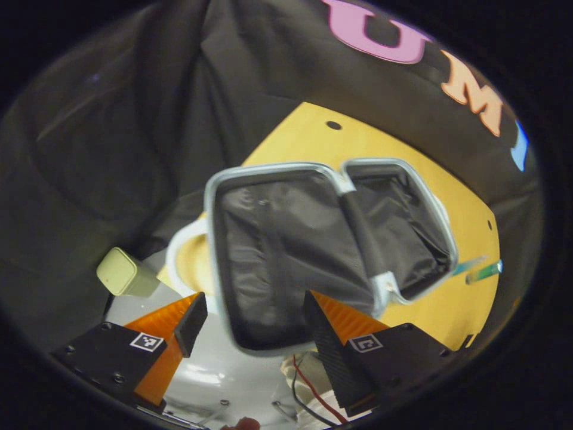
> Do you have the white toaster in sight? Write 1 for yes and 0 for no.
0
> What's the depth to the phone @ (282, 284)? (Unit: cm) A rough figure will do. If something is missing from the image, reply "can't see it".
can't see it
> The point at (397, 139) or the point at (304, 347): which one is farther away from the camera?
the point at (397, 139)
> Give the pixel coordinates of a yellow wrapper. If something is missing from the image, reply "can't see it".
can't see it
